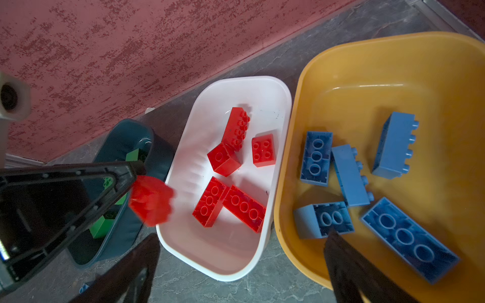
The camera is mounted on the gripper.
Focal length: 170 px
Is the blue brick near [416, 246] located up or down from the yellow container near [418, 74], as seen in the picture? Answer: down
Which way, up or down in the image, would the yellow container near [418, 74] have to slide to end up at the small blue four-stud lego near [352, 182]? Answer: down
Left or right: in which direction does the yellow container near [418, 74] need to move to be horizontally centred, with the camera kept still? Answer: left
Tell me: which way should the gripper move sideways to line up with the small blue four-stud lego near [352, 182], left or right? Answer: right
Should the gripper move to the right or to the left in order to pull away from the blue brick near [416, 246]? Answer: left
